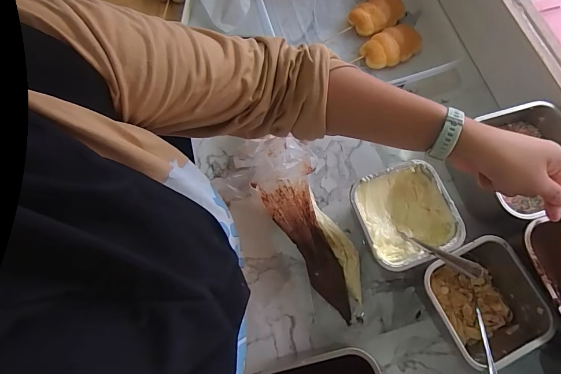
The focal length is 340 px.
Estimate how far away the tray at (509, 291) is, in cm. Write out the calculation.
Edge pixels: (458, 250), (520, 358)
Physical span ≈ 15.7 cm
Apparent span = √((520 - 458)² + (358 - 250)²) = 125 px
Depth = focal length · physical span / apparent span = 340 · 15.7 / 125 = 42.7 cm
